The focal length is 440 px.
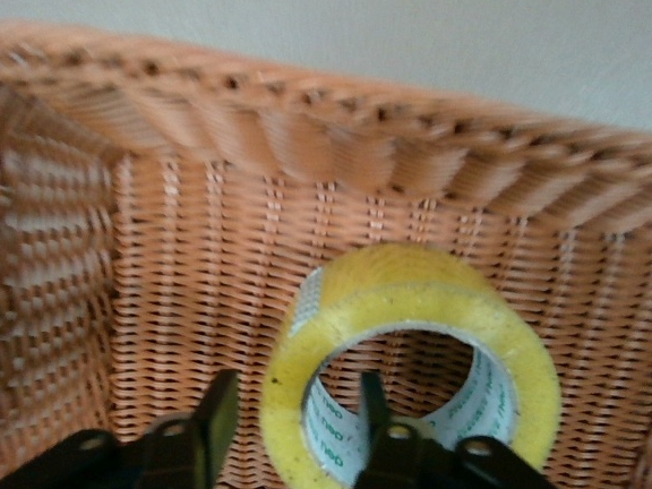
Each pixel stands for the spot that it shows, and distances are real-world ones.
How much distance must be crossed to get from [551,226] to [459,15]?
0.326 ft

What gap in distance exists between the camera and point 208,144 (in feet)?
0.566

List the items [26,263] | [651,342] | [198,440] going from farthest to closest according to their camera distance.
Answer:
[651,342], [26,263], [198,440]

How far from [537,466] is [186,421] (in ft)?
0.446

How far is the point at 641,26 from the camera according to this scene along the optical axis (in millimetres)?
179

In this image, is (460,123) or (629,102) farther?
(629,102)

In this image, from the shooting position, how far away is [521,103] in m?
0.188

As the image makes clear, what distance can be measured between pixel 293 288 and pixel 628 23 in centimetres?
18.0

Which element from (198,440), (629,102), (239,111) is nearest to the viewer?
(198,440)

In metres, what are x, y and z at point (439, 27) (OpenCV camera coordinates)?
(0.047, -0.090, 0.181)

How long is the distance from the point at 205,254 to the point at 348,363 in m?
0.086

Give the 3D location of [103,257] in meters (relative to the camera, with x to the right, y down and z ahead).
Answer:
(-0.101, 0.006, 0.198)

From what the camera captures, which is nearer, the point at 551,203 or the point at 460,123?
the point at 460,123

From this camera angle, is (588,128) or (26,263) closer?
(588,128)

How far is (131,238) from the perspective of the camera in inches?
7.89

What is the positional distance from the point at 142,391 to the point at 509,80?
0.227 metres

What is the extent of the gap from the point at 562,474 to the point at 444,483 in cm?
17.1

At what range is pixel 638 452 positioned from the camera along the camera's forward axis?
0.732 ft

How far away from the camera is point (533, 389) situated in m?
0.159

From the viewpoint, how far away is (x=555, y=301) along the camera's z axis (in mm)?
205

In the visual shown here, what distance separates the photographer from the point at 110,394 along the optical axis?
0.222m

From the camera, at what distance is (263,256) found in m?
0.202

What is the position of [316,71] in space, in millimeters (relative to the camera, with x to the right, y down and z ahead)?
(-3, -50, 128)
